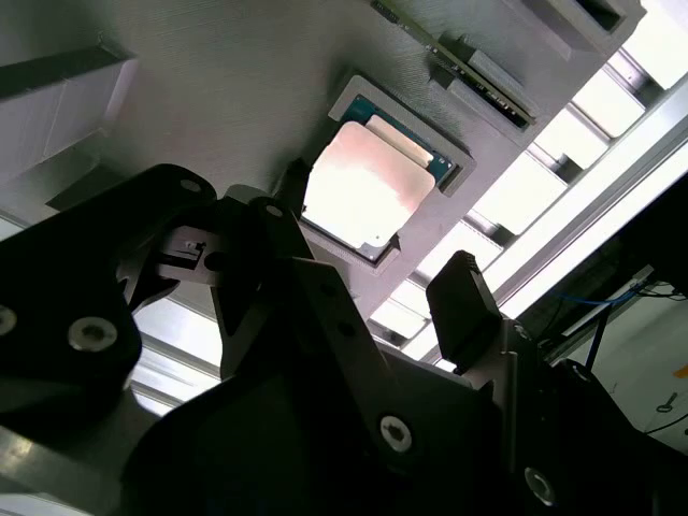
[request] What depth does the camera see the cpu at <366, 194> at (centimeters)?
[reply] 16.5 cm
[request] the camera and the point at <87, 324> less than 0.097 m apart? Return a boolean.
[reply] true
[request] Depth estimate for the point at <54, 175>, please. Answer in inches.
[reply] 6.9 in
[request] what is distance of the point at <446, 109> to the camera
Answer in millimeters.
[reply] 160 mm
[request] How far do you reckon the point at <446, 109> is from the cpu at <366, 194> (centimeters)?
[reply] 4.4 cm
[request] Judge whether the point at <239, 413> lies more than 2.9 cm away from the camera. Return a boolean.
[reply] true
